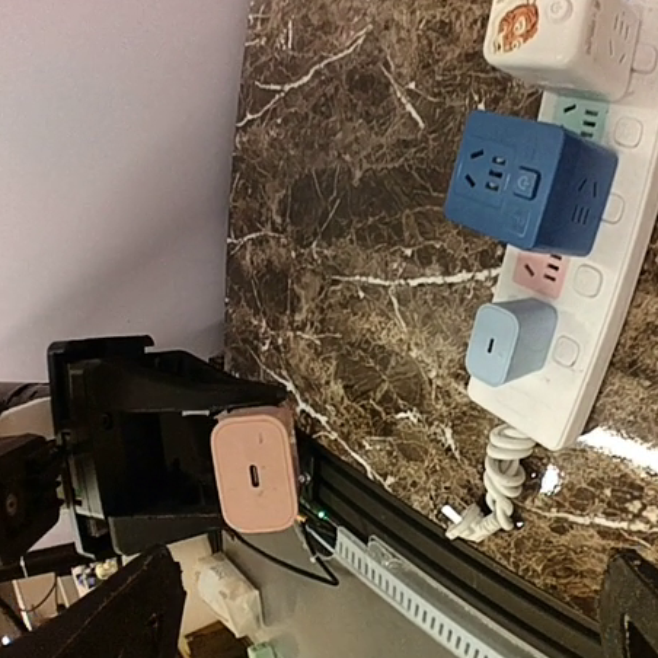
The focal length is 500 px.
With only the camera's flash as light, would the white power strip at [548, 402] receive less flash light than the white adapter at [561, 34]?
yes

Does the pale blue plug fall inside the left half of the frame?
no

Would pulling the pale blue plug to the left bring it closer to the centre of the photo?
yes

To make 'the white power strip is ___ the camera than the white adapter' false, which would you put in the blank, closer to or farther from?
closer to

